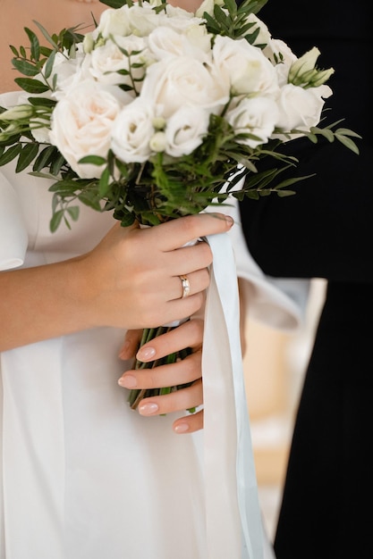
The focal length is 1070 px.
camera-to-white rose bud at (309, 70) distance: 0.996 meters
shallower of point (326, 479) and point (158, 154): point (158, 154)
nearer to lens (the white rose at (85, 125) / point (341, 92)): the white rose at (85, 125)
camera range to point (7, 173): 1.138 meters
